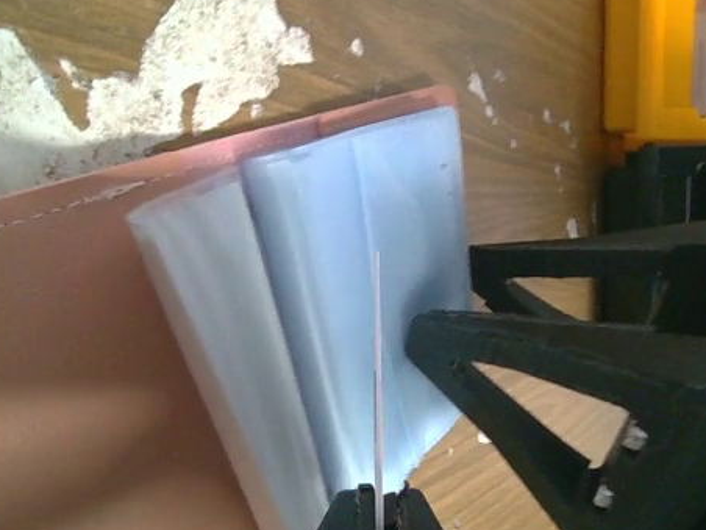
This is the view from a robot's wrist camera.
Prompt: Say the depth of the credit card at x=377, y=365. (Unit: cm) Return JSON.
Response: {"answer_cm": 15.2}

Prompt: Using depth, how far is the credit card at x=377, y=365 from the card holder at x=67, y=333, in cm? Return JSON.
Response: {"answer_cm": 7.4}

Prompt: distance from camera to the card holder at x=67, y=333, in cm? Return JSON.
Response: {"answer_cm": 10.3}

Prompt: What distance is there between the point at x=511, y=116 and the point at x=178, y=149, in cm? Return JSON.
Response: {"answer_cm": 15.6}

